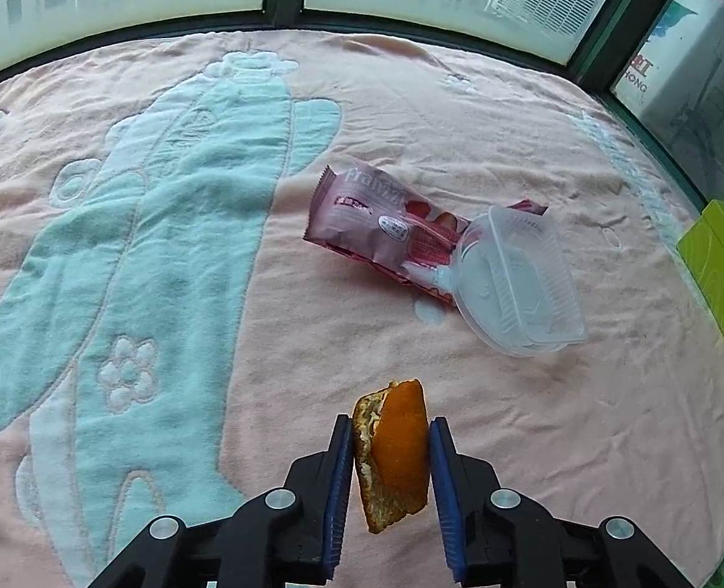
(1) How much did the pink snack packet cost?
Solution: I can't tell from the photo.
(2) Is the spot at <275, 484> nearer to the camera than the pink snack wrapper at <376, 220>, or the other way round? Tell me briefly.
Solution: The spot at <275, 484> is the nearer one.
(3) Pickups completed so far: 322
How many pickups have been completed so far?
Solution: 322 pickups.
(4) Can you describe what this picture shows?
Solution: A black gripper holds an orange and brown piece above a pink and turquoise blanket, where a pink packet and a clear plastic container lie near some windows.
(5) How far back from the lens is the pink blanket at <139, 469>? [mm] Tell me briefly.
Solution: About 141 mm from the camera.
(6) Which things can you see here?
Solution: I can see a pink packet, a clear plastic container, an orange and brown piece held in black gripper fingers, a pink and turquoise blanket, a bright green object at the edge and windows behind.
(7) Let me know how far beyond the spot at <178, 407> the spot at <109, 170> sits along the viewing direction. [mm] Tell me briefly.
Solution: Close to 76 mm.
